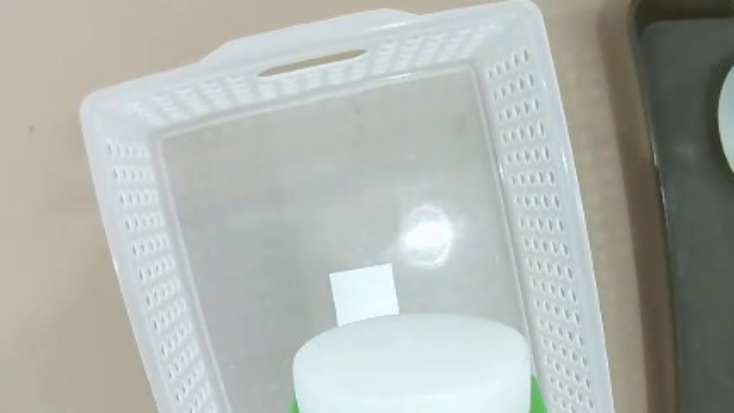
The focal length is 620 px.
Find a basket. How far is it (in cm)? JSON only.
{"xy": [325, 148], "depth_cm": 32.9}
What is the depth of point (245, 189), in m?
0.33
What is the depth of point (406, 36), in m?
0.26
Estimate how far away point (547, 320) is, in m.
0.33
